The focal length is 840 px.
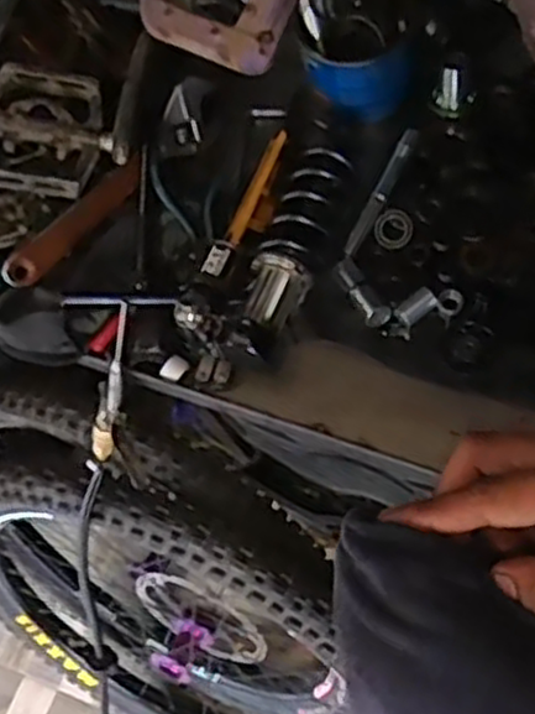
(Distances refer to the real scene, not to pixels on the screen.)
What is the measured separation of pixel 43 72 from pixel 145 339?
0.25 meters

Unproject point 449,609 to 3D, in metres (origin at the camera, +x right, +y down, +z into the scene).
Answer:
(0.076, 0.104, 0.339)

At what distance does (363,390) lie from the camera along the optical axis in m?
0.66

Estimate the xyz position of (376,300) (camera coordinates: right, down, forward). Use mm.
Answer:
(89, -45, 659)

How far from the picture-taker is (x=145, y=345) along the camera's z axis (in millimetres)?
682

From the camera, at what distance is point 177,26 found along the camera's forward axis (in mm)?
436

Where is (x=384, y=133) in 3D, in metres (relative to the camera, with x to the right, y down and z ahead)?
(0.108, -0.201, 0.742)

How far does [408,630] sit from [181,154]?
52.0 cm

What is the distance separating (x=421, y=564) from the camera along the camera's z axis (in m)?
0.35

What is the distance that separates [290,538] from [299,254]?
1.259 ft

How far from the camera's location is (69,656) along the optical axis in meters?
1.35

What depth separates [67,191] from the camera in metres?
0.70

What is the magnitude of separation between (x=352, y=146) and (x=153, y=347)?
0.27m

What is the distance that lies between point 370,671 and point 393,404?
32.1 cm

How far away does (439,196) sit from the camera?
698mm

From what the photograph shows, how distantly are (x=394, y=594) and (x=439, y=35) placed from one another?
22.74 inches

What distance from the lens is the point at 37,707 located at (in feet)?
4.87

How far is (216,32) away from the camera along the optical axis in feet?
1.39
